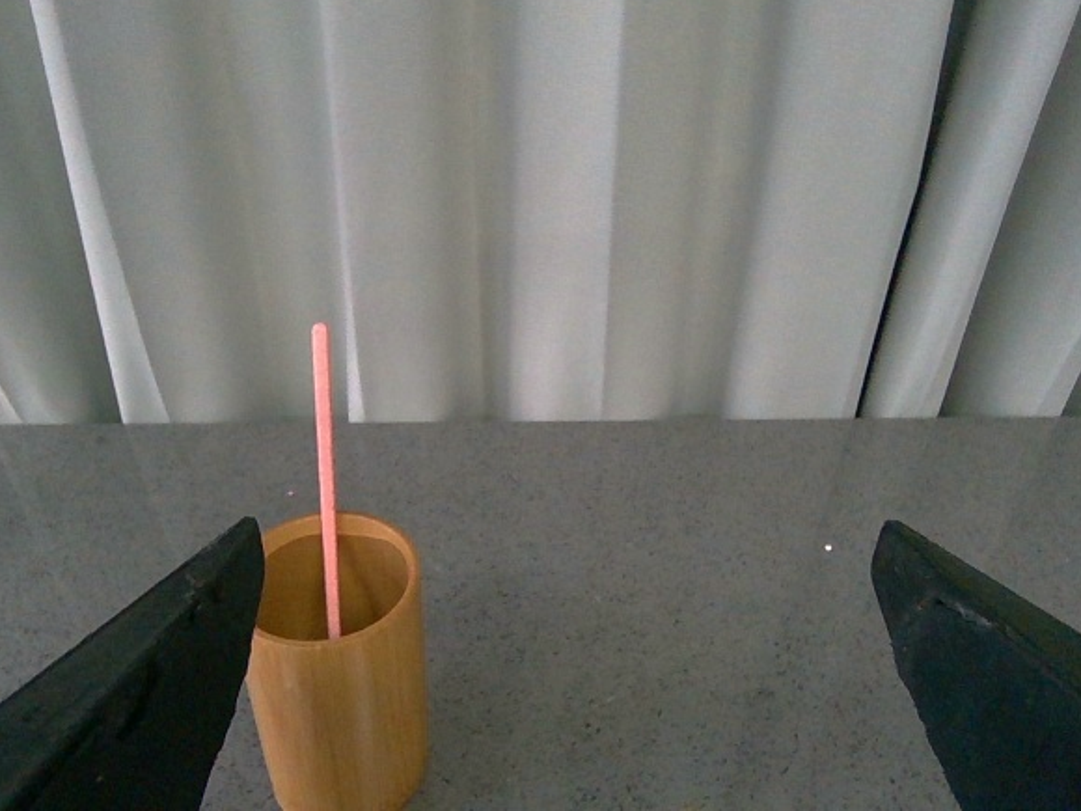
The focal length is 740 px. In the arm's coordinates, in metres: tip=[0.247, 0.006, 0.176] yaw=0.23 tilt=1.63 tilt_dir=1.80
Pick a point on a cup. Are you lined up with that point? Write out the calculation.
Cup: pixel (336, 703)
Where the gripper would land if lowered straight down: below the image
Error right in the image ≈ -0.075 m
Error up in the image ≈ 0.126 m
Image right, in the arm's axes = (cos(yaw), sin(yaw)) = (cos(0.23), sin(0.23)) = (0.974, 0.228)
Image up, in the arm's axes = (-sin(yaw), cos(yaw)) = (-0.228, 0.974)
Move = error right × image right + error up × image up = -0.075 × (0.974, 0.228) + 0.126 × (-0.228, 0.974) = (-0.102, 0.106) m
New position = tip + move = (0.247, 0.006) + (-0.102, 0.106) = (0.145, 0.112) m
Distance to move = √((-0.102)² + 0.106²) = 0.147 m
Lined up (within 0.02 m)? 0.147 ≥ 0.02, so no
